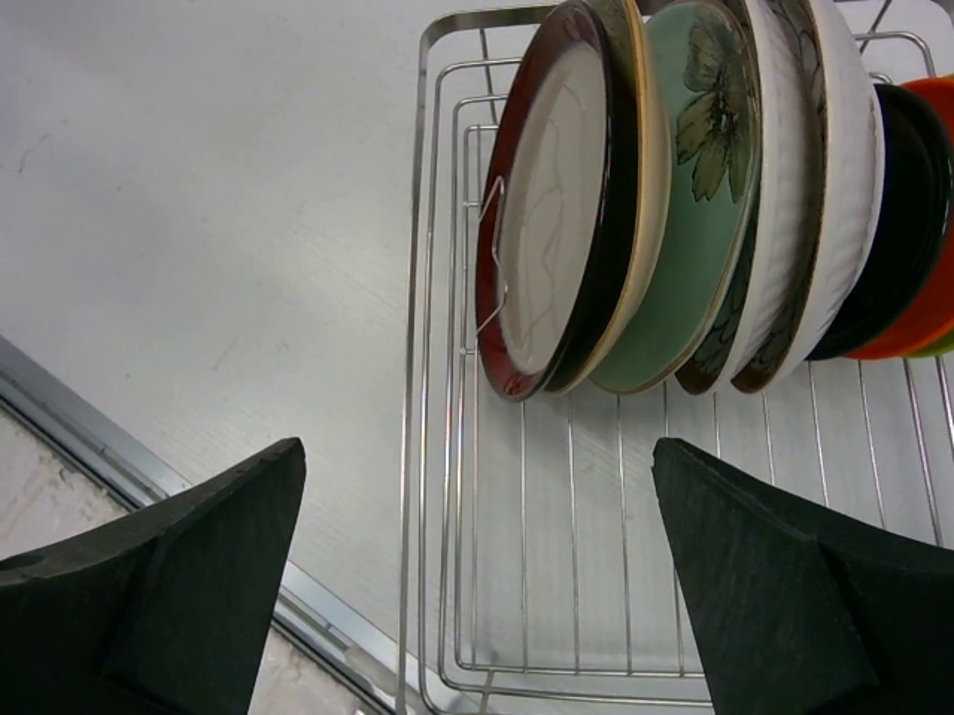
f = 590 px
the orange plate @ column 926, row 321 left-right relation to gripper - right
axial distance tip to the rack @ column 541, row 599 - 5 centimetres
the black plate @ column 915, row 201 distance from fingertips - 24 centimetres
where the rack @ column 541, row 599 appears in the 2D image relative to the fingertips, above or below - below
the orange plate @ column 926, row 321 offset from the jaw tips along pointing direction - 12 centimetres
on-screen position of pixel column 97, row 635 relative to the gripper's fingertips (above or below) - below
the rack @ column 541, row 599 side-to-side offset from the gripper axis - right: 4 centimetres
